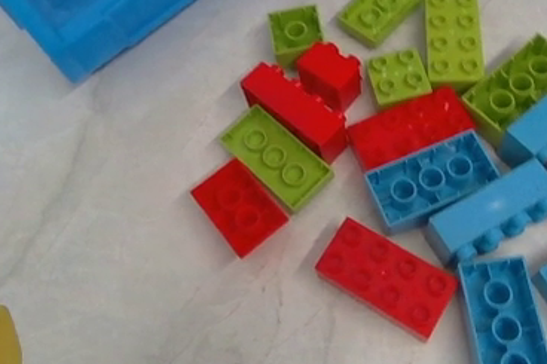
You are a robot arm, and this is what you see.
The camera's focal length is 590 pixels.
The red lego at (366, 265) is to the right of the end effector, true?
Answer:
yes
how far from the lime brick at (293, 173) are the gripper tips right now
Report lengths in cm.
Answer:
23.4
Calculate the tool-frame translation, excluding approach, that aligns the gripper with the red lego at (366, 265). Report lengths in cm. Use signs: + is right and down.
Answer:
(3.1, 12.0)
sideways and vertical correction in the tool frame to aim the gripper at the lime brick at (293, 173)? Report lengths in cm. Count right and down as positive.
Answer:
(-0.6, 10.0)
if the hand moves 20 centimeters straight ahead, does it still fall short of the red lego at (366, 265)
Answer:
no
